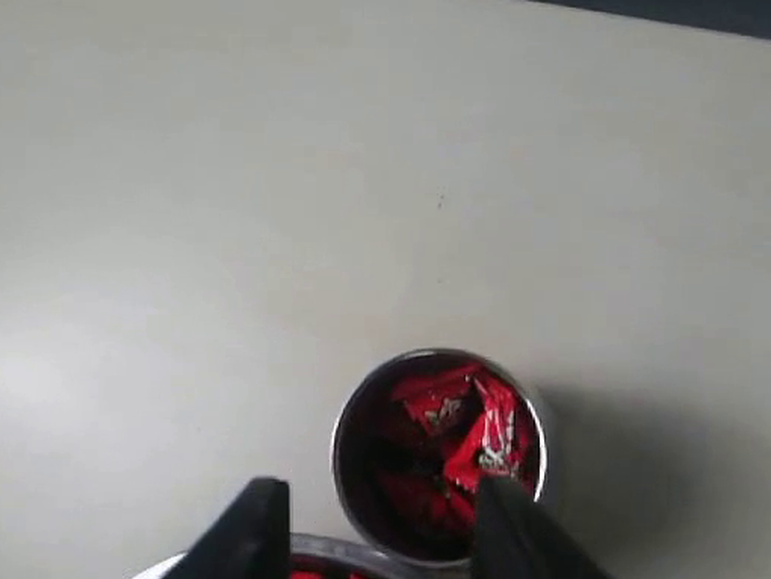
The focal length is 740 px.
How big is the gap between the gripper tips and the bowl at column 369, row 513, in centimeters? 11.9 centimeters from the fingertips.
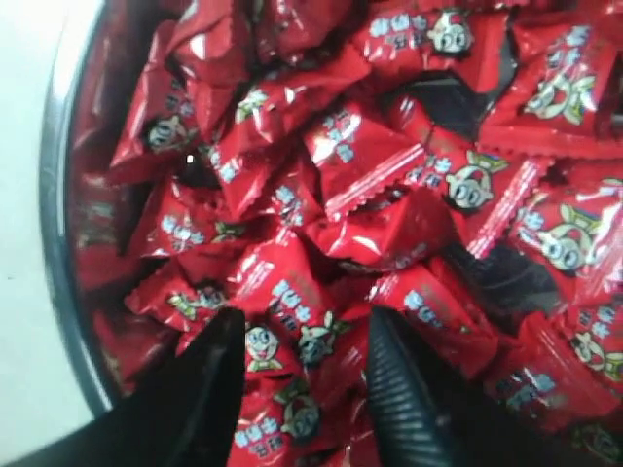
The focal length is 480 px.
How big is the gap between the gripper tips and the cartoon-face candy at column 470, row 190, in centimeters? 5.5 centimeters from the fingertips.
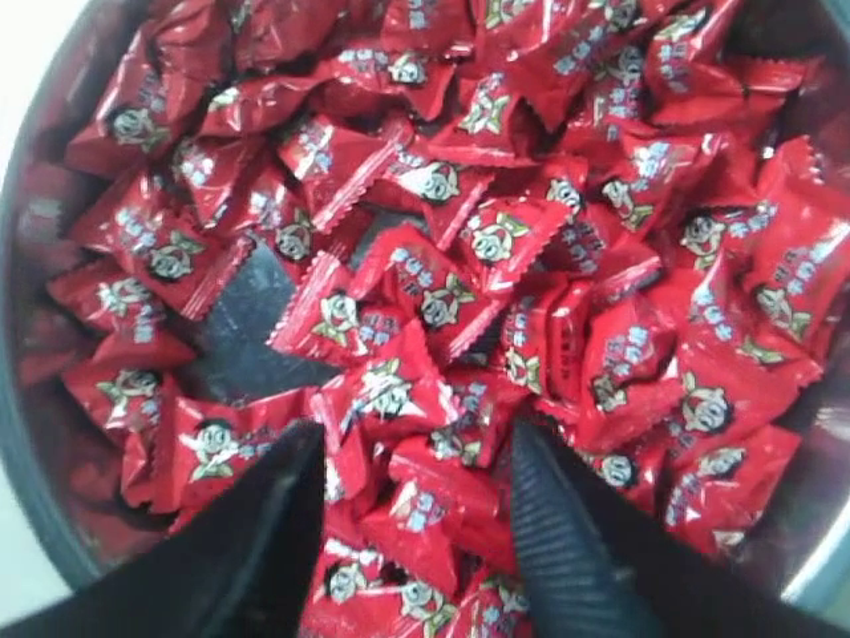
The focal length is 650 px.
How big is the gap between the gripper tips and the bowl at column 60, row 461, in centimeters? 10.9 centimeters from the fingertips.
